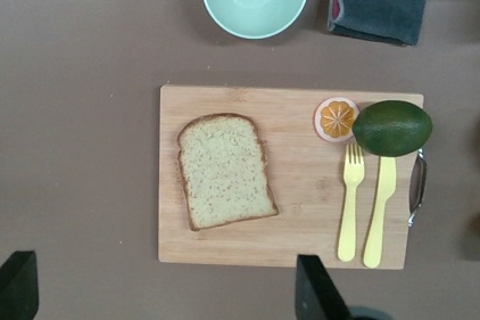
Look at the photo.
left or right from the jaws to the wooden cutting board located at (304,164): Right.
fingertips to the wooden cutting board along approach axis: 394 mm.
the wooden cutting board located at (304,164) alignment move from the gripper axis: 148 mm to the right, then 63 mm down.
